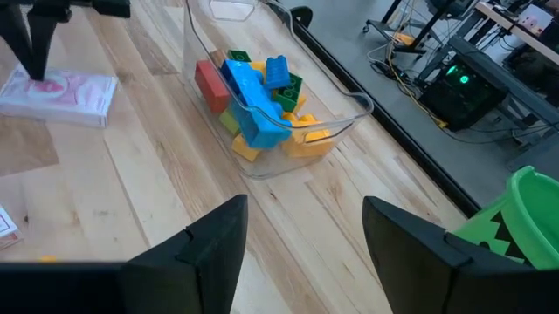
Prompt: Current distance from fingertips to the red-and-white card pack near [68, 98], in m?
Response: 0.321 m

Prompt: Looking down the gripper's axis, how far ahead of the tips is the yellow brick near [249, 153], in m?
Response: 0.243 m

Prompt: Please report the left/right offset of the yellow brick near [249, 153] from the gripper. Report lengths in m.
Response: 0.048 m left

